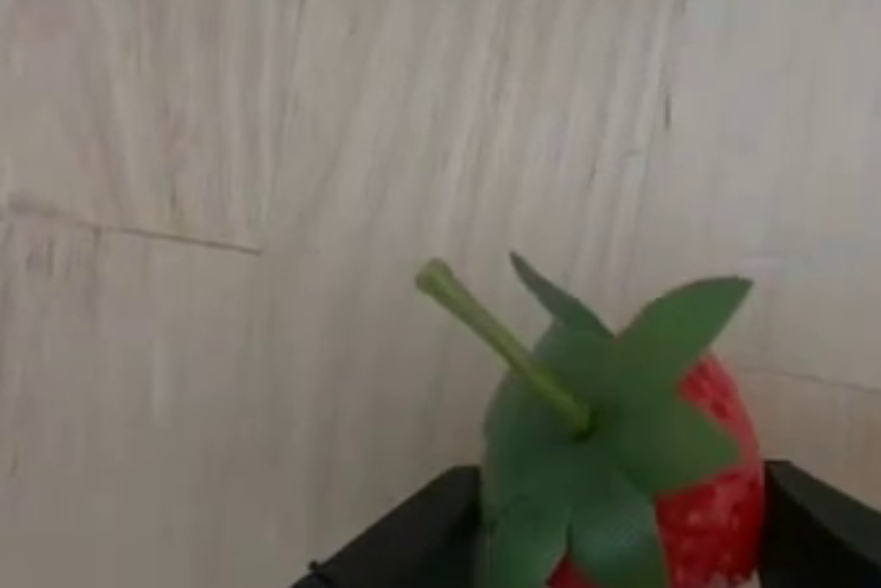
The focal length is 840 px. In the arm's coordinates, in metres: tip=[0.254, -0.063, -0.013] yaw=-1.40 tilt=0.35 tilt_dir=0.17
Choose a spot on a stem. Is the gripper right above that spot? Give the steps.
Stem: at (558, 397)
Spot straight below the gripper: (615, 496)
Gap right in the picture ≈ -0.008 m
Gap up in the picture ≈ 0.014 m
Picture right, in the arm's axes = (cos(yaw), sin(yaw)) = (cos(-1.40), sin(-1.40)) = (0.170, -0.985)
Picture up, in the arm's axes = (-sin(yaw), cos(yaw)) = (0.985, 0.170)
Move = gap right * picture right + gap up * picture up = -0.008 * (0.170, -0.985) + 0.014 * (0.985, 0.170) = (0.012, 0.010) m
New position = tip + move = (0.254, -0.063) + (0.012, 0.010) = (0.266, -0.053) m
Distance to move = sqrt(0.012^2 + 0.010^2) = 0.016 m
Lined up (within 0.02 m)? 0.016 < 0.02, so yes
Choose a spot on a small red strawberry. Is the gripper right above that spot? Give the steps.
Small red strawberry: at (620, 503)
Spot straight below the gripper: (615, 496)
Gap right in the picture ≈ -0.001 m
Gap up in the picture ≈ 0.003 m
Picture right, in the arm's axes = (cos(yaw), sin(yaw)) = (cos(-1.40), sin(-1.40)) = (0.170, -0.985)
Picture up, in the arm's axes = (-sin(yaw), cos(yaw)) = (0.985, 0.170)
Move = gap right * picture right + gap up * picture up = -0.001 * (0.170, -0.985) + 0.003 * (0.985, 0.170) = (0.003, 0.001) m
New position = tip + move = (0.254, -0.063) + (0.003, 0.001) = (0.257, -0.062) m
Distance to move = sqrt(0.003^2 + 0.001^2) = 0.003 m
Lined up (within 0.02 m)? 0.003 < 0.02, so yes
